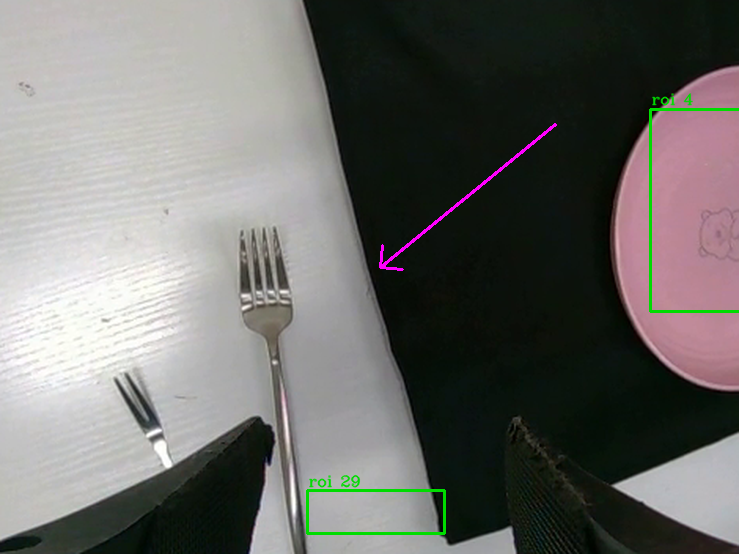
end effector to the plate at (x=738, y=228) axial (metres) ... 0.245
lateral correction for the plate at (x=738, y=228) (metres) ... right 0.223
